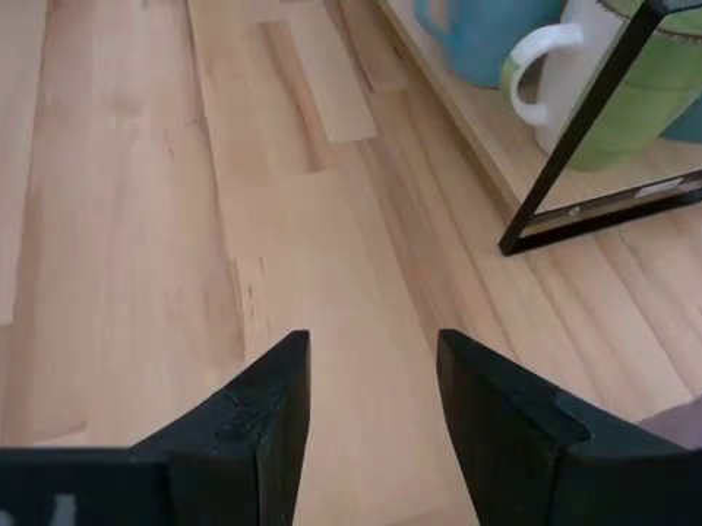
<question>Which is closer: pixel (132, 81), pixel (632, 234)?</question>
<answer>Pretty sure it's pixel (632, 234).</answer>
<question>i need the depth for pixel (84, 304)
I need it in mm.</question>
<answer>297 millimetres.</answer>
<question>How much distance separates the camera from pixel (446, 88)? I need it in mm.</question>
<answer>Depth: 361 millimetres.</answer>
